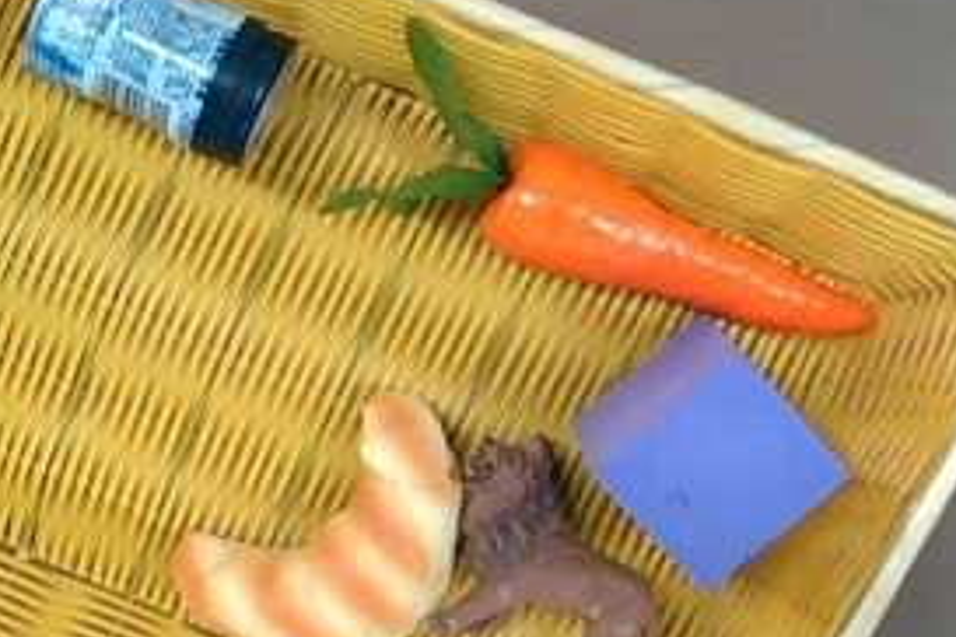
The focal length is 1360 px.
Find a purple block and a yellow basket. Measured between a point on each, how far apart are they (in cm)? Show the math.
Purple block: at (698, 439), depth ≈ 43.5 cm
Yellow basket: at (43, 344), depth ≈ 50.3 cm
Offset in the image plane ≈ 23.1 cm
Depth offset = 50.3 - 43.5 = 6.8 cm
Total distance = √(offset in the image plane² + depth offset²) = √(23.1² + 6.8²) = 24.1 cm
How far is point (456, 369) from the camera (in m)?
0.50
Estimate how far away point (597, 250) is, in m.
0.45
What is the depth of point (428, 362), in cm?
49.6
